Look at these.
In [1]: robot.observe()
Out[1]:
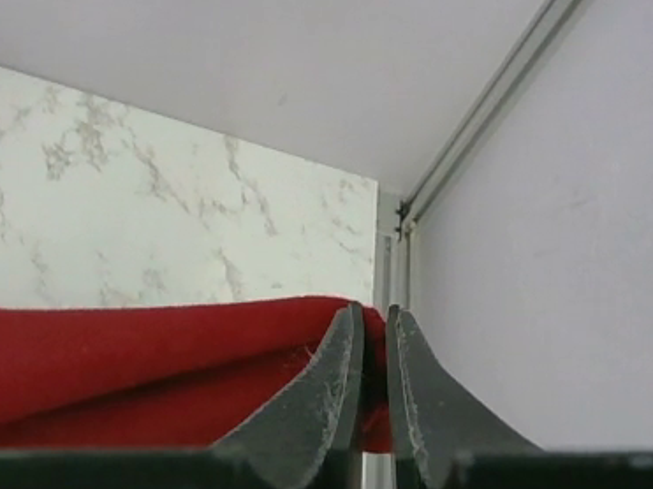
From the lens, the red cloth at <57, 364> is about 0.16m away.
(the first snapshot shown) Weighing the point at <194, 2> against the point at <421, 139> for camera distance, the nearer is the point at <194, 2>.
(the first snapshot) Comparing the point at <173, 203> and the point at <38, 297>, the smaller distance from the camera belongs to the point at <38, 297>.
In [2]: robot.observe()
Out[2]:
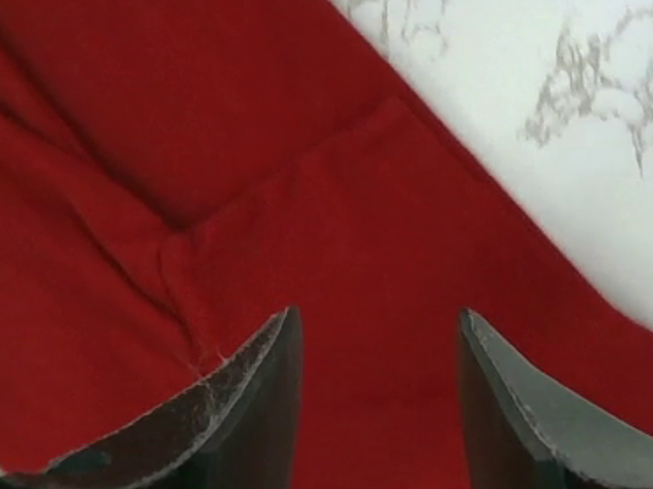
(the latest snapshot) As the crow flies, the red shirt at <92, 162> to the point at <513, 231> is 0.16m.
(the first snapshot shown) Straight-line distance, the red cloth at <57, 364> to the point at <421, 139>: 0.72m.
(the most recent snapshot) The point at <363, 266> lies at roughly 0.27m from the camera.
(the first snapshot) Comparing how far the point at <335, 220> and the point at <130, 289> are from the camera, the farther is the point at <335, 220>.
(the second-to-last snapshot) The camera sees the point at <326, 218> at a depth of 0.84m.
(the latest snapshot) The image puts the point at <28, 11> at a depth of 0.26m.
